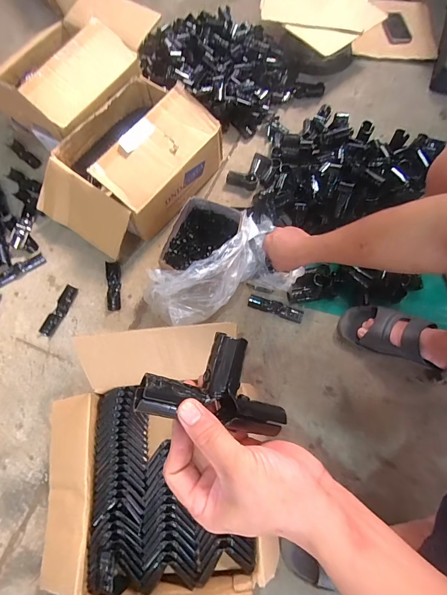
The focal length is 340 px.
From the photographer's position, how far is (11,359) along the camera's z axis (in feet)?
2.50

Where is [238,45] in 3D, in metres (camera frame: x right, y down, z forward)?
(0.045, -0.750, 0.995)

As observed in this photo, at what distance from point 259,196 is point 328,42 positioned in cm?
54.9

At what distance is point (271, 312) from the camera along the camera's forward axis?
779mm

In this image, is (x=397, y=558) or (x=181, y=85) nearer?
(x=397, y=558)

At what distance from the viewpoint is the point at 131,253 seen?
33.18 inches

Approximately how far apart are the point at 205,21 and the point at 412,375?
1.16 m

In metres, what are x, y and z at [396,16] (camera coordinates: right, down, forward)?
(0.576, -0.934, 1.113)

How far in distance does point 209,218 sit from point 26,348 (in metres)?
0.52

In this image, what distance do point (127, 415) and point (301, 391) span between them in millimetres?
367

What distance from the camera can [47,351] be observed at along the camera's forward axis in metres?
0.77

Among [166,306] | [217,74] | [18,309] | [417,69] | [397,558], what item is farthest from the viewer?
[417,69]

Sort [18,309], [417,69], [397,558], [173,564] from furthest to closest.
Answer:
[417,69]
[18,309]
[173,564]
[397,558]

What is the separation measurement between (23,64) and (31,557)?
1.24 metres

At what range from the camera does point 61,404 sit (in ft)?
2.13

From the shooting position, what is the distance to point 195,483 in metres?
0.27

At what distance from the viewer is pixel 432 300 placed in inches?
32.49

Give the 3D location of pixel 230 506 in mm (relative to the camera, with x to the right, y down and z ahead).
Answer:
(5, 151, 243)

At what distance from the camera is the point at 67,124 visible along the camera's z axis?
834 millimetres

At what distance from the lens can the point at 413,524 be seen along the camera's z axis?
59.7 cm

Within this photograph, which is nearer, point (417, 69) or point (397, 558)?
point (397, 558)

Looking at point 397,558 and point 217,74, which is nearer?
point 397,558

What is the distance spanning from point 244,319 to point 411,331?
35.2cm
